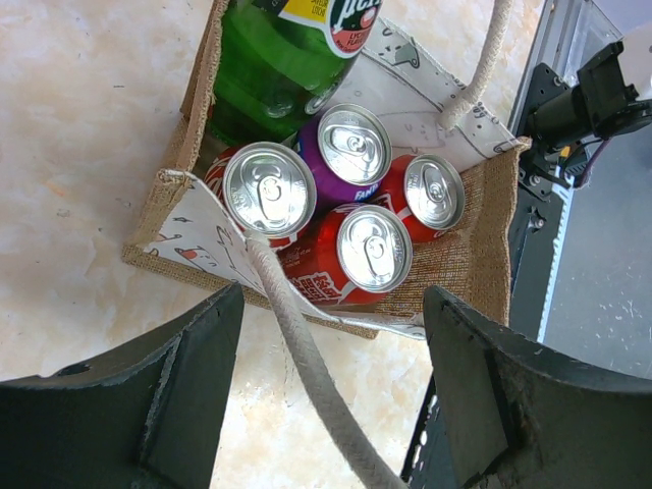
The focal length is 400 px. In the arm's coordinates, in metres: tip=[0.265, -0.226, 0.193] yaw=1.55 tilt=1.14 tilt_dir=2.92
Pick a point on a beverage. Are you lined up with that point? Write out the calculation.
Beverage: pixel (351, 259)
Spot straight below the gripper: (304, 303)
Error right in the image ~ 0.040 m
Error up in the image ~ 0.029 m
Image right, in the arm's axes = (cos(yaw), sin(yaw)) = (cos(1.55), sin(1.55)) = (0.021, 1.000)
Image up, in the arm's axes = (-sin(yaw), cos(yaw)) = (-1.000, 0.021)
Move = error right * image right + error up * image up = 0.040 * (0.021, 1.000) + 0.029 * (-1.000, 0.021) = (-0.028, 0.041) m
Target = tip + move = (0.265, -0.226) + (-0.028, 0.041) = (0.237, -0.185) m
Length of the move = sqrt((-0.028)**2 + 0.041**2) = 0.050 m
Lined up (within 0.02 m)? 0.050 >= 0.02, so no
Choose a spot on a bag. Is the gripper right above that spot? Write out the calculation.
Bag: pixel (186, 239)
Spot straight below the gripper: (304, 303)
Error right in the image ~ -0.051 m
Error up in the image ~ 0.036 m
Image right, in the arm's axes = (cos(yaw), sin(yaw)) = (cos(1.55), sin(1.55)) = (0.021, 1.000)
Image up, in the arm's axes = (-sin(yaw), cos(yaw)) = (-1.000, 0.021)
Move = error right * image right + error up * image up = -0.051 * (0.021, 1.000) + 0.036 * (-1.000, 0.021) = (-0.037, -0.050) m
Target = tip + move = (0.265, -0.226) + (-0.037, -0.050) = (0.228, -0.276) m
Length of the move = sqrt((-0.037)**2 + (-0.050)**2) = 0.062 m
Lined up (within 0.02 m)? 0.062 >= 0.02, so no
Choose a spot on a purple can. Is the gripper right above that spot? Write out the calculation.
Purple can: pixel (344, 148)
Spot straight below the gripper: (304, 303)
Error right in the image ~ 0.035 m
Error up in the image ~ 0.098 m
Image right, in the arm's axes = (cos(yaw), sin(yaw)) = (cos(1.55), sin(1.55)) = (0.021, 1.000)
Image up, in the arm's axes = (-sin(yaw), cos(yaw)) = (-1.000, 0.021)
Move = error right * image right + error up * image up = 0.035 * (0.021, 1.000) + 0.098 * (-1.000, 0.021) = (-0.097, 0.037) m
Target = tip + move = (0.265, -0.226) + (-0.097, 0.037) = (0.168, -0.189) m
Length of the move = sqrt((-0.097)**2 + 0.037**2) = 0.104 m
Lined up (within 0.02 m)? 0.104 >= 0.02, so no
